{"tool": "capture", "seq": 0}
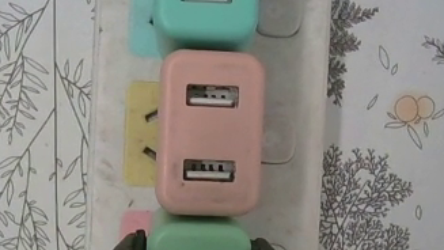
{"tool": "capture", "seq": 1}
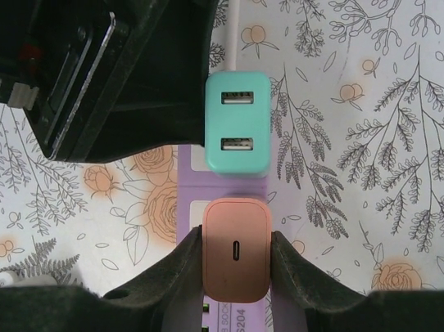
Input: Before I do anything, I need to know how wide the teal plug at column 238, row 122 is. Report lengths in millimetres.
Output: 25 mm
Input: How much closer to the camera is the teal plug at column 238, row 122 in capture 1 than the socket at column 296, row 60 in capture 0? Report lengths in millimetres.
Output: 52 mm
